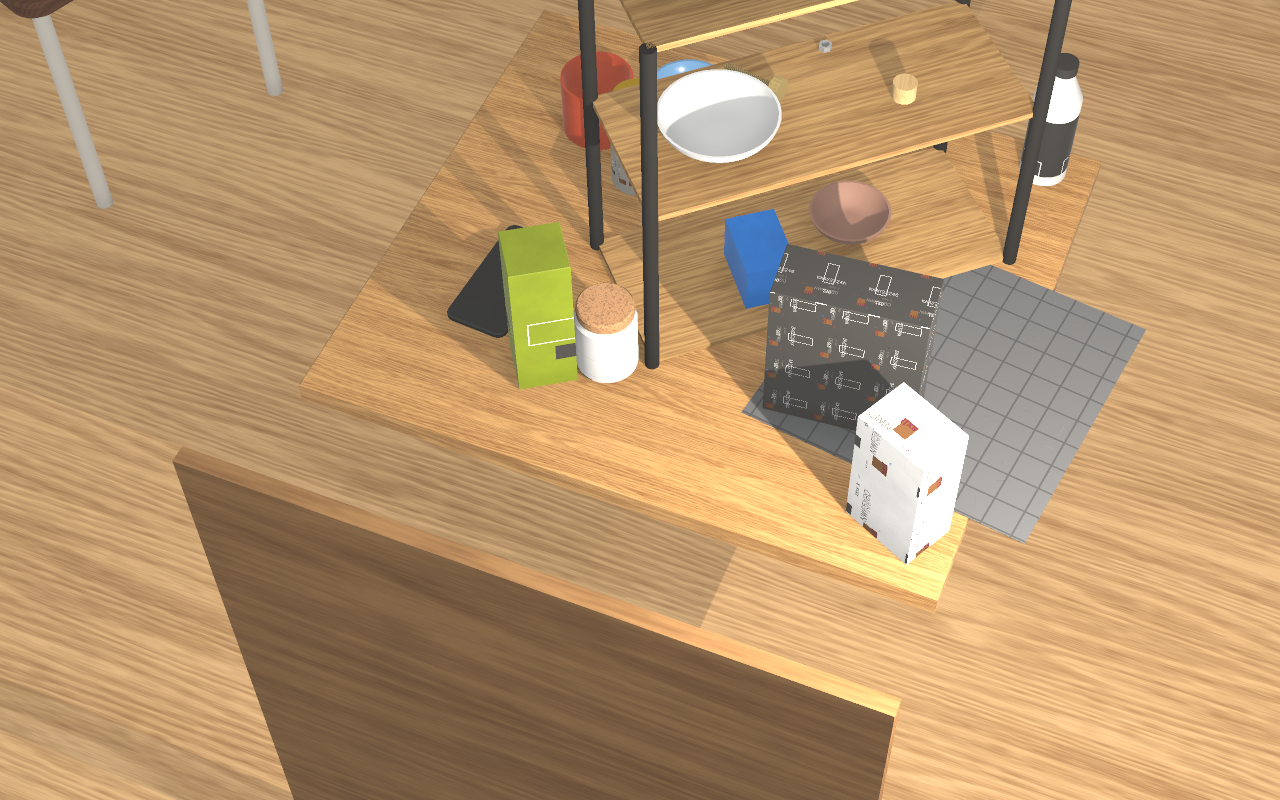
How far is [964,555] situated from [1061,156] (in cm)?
78.8

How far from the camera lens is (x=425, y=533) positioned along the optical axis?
1891 mm

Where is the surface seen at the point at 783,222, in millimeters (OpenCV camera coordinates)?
(170, -210, 2282)

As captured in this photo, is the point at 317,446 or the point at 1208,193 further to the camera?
the point at 1208,193

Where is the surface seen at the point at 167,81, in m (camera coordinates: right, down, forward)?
(-0.862, -0.581, 3.511)

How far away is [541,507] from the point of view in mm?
2937

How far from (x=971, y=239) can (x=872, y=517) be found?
0.432 metres

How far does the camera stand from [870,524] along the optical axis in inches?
79.25

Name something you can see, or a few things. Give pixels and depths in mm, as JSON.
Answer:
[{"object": "bowl", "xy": [850, 212], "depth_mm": 2285}]

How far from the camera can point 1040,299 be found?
2.215 metres

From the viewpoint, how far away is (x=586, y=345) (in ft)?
6.892

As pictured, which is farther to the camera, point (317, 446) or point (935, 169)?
point (317, 446)

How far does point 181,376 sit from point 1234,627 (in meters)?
1.671

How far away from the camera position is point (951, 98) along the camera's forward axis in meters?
2.074

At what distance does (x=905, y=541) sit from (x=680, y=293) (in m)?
0.427

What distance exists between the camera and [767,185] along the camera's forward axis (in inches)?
78.75

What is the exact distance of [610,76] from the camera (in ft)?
7.816
